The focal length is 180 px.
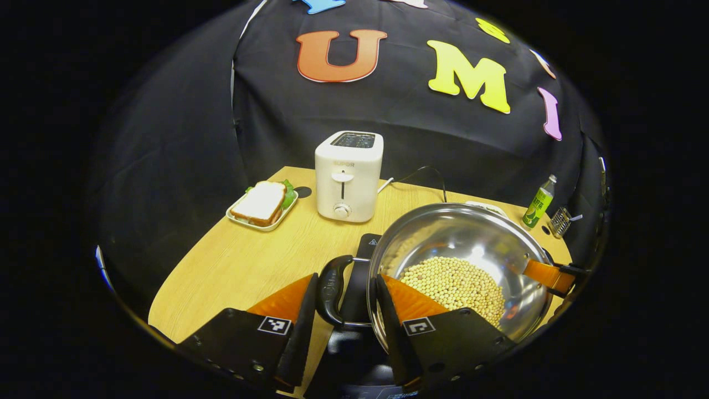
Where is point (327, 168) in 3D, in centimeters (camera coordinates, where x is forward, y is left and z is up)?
(29.5, 4.2, 6.6)

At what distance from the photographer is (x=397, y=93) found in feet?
1.495

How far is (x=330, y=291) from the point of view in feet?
0.376

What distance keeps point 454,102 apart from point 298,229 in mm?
635

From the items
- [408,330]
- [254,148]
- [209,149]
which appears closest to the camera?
[408,330]

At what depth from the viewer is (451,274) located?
199 millimetres

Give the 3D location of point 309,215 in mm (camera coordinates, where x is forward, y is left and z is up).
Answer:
(368, 90, -30)

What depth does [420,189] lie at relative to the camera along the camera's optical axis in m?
0.519

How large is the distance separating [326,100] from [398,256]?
0.565 meters

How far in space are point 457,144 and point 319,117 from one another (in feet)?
1.589

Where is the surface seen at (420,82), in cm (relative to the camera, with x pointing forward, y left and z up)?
(41.3, -22.1, 44.1)

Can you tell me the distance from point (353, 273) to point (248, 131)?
0.673 meters

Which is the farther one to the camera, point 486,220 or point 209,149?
point 209,149

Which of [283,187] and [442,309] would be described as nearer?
[442,309]

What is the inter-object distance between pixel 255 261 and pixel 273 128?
543 mm

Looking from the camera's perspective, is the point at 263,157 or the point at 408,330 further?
the point at 263,157

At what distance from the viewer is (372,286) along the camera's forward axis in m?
0.124

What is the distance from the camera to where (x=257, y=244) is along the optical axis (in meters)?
0.283

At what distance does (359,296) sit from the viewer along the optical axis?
0.609 feet

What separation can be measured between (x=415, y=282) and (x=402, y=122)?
52.6cm

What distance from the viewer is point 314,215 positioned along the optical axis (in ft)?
1.206

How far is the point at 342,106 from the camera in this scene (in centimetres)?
50.6

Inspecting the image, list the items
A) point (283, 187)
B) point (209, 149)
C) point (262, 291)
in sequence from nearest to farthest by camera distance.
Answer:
point (262, 291) < point (283, 187) < point (209, 149)
